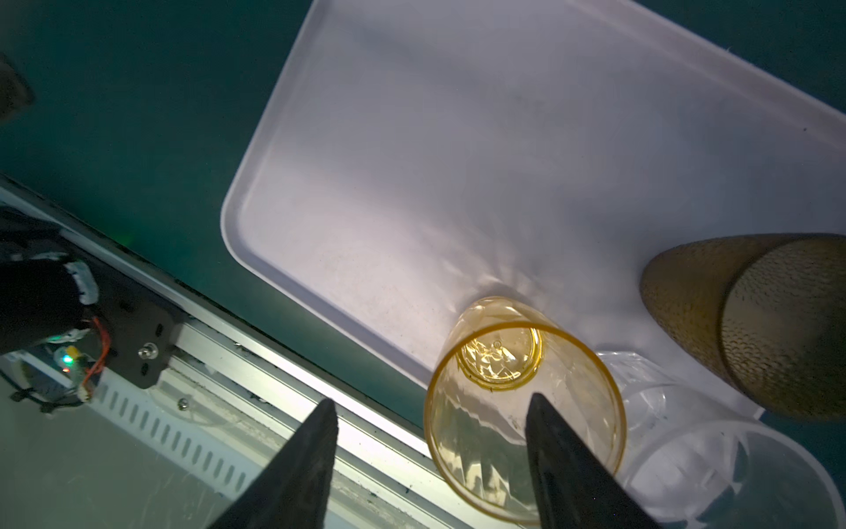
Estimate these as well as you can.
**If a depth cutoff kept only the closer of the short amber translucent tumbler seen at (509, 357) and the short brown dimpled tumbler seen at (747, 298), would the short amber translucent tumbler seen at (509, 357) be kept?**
No.

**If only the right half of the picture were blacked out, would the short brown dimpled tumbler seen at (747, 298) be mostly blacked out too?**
Yes.

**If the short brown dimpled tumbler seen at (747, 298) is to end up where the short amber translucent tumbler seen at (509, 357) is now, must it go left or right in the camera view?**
Left.

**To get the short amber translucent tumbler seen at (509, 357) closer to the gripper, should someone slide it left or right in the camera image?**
Left.

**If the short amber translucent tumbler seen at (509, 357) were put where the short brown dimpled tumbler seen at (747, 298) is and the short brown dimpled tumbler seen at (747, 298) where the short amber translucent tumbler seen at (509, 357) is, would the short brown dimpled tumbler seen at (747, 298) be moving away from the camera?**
Yes.

